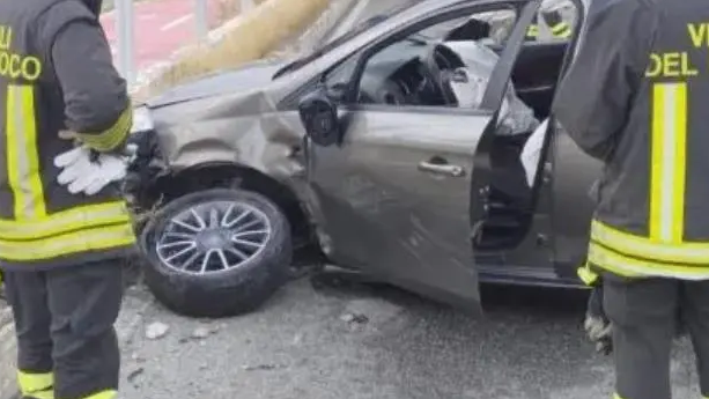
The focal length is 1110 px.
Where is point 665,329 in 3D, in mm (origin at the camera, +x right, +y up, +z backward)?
(831, -346, -2972)

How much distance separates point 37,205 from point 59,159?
15 centimetres

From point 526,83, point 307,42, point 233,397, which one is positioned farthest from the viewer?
point 307,42

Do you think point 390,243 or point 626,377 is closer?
point 626,377

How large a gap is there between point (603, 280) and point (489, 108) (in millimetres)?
1461

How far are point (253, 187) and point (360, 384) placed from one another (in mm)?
1207

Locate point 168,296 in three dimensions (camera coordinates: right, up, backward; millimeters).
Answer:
(-804, -419, -4815)

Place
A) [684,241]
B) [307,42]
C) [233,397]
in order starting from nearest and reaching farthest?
[684,241], [233,397], [307,42]

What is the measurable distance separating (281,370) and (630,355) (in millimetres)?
1775

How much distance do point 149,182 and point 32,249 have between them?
192 cm

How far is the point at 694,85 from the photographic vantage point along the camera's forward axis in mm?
2717

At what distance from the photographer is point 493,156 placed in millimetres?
4579

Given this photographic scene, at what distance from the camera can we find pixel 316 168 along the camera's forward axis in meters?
4.71

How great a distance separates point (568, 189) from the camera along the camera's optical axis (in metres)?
4.26

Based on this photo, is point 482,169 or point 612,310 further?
point 482,169

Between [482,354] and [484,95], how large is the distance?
41.3 inches

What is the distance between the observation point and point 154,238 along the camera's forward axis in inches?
193

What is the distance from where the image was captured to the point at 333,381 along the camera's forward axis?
14.1 feet

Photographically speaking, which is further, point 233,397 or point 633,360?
point 233,397

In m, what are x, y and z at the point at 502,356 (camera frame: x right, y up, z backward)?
(0.60, -0.63, -4.50)

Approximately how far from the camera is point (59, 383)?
3.21 meters

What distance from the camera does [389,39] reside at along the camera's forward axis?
471cm

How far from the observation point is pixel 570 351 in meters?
4.53
